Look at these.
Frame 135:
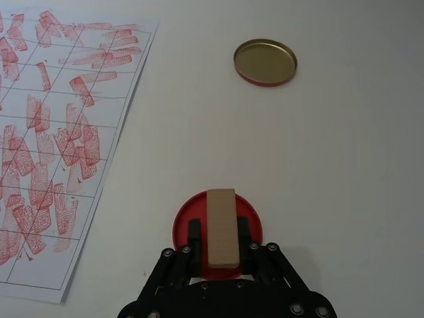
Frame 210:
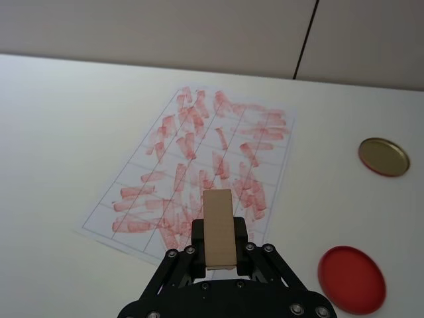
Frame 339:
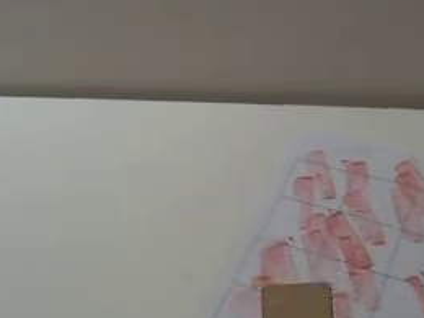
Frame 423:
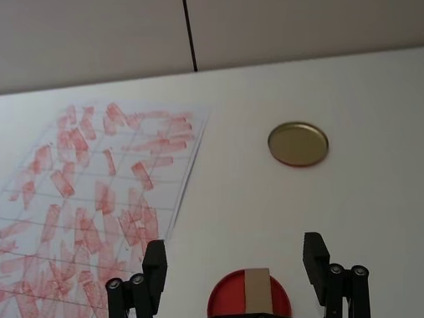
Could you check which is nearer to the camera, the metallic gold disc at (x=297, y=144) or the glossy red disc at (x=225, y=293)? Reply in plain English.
The glossy red disc is closer to the camera.
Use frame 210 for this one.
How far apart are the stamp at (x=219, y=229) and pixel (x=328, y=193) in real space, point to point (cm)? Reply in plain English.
Somewhere around 22.2 cm.
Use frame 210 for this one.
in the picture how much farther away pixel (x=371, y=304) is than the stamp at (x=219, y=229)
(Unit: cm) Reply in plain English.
The gap is 9.8 cm.
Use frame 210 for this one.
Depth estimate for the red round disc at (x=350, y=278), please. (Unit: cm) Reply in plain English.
Around 25.6 cm.
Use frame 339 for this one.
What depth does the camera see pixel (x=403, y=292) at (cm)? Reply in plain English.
Its depth is about 32.2 cm.
